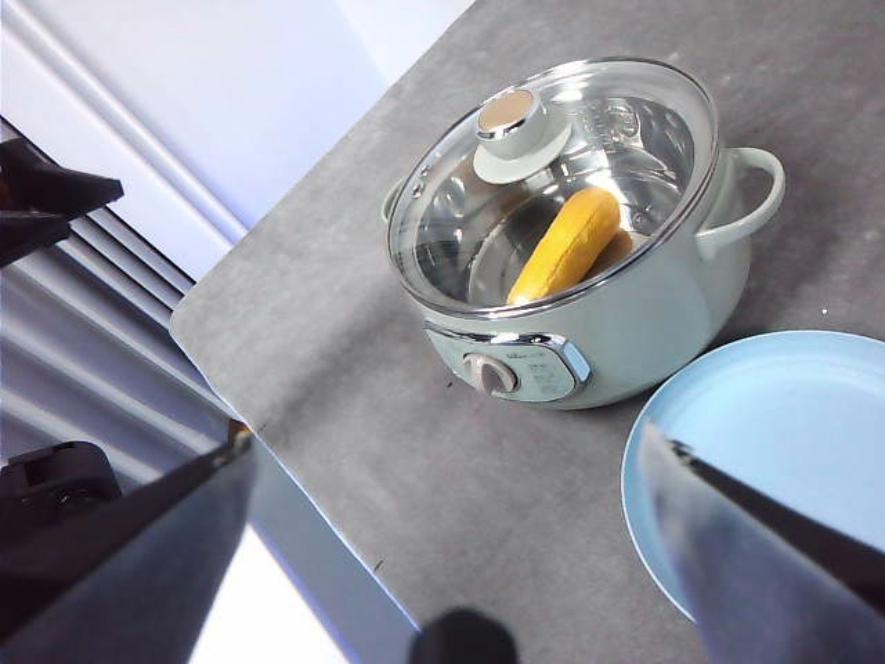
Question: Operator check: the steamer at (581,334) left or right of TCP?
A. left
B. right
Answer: B

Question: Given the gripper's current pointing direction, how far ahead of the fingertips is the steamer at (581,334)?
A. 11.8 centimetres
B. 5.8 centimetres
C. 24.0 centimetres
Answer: C

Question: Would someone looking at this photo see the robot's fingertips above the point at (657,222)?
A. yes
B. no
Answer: B

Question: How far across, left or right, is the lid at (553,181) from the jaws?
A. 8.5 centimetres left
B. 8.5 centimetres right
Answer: B

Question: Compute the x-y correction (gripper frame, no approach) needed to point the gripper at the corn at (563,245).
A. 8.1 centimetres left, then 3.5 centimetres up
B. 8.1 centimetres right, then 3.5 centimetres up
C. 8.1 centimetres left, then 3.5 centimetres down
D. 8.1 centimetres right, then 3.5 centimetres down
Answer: D

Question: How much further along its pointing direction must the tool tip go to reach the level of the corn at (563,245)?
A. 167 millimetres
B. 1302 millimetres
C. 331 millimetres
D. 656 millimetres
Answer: C

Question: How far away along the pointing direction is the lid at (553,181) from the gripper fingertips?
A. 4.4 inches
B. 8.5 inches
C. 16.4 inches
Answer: C

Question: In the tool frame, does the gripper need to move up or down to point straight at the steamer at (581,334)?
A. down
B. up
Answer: A

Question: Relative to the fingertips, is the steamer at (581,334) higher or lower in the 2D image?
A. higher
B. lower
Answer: A

